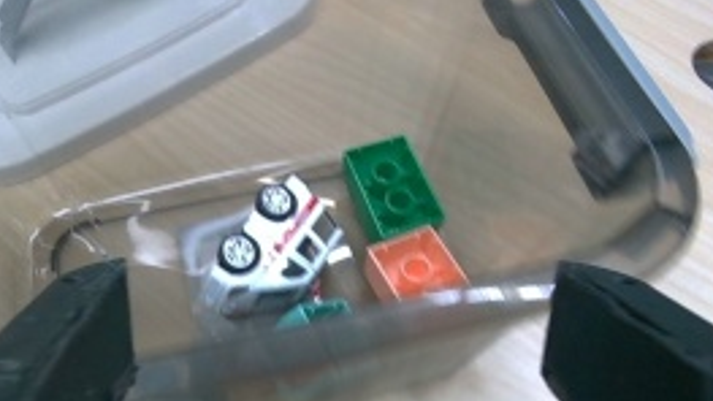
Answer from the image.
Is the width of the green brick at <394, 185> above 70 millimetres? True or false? False.
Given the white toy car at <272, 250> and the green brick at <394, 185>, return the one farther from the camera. The green brick.
